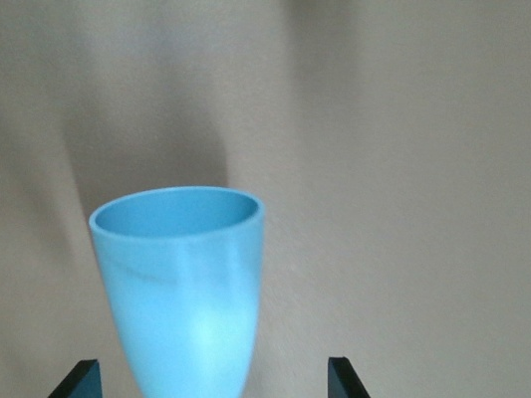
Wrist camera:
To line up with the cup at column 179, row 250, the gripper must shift left.
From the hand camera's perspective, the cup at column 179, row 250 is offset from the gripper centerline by 53 mm up.
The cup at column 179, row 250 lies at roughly 139 mm from the camera.
